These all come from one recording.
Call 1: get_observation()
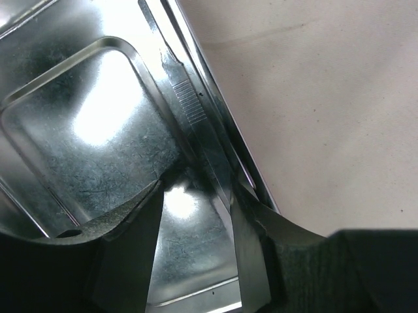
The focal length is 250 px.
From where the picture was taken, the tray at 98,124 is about six inches away.
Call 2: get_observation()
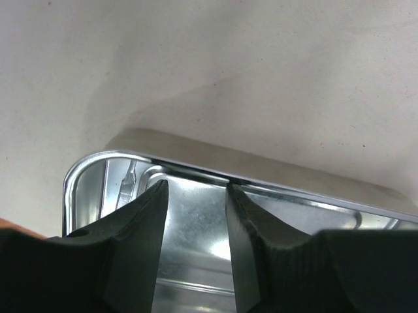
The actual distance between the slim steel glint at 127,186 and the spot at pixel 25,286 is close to six inches.
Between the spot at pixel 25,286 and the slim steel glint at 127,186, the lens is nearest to the spot at pixel 25,286.
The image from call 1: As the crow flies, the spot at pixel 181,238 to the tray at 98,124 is three inches.
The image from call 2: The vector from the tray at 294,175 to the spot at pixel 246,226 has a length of four inches.
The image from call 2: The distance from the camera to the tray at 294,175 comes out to six inches.
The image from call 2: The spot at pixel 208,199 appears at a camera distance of seven inches.
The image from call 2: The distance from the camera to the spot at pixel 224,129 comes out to six inches.
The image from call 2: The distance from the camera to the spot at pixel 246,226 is three inches.
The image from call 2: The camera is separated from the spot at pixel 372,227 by eight inches.
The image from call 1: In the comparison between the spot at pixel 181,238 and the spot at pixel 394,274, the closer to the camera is the spot at pixel 394,274.
